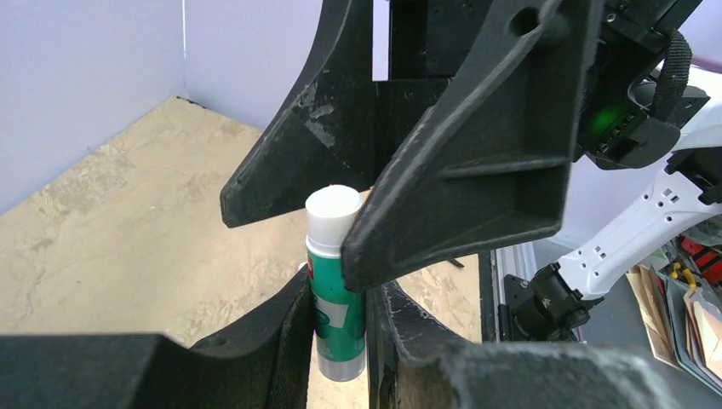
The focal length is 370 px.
how far the glue stick at <335, 202> from gripper fingers
(Unit: m) A rough figure will do. Digits only.
0.05

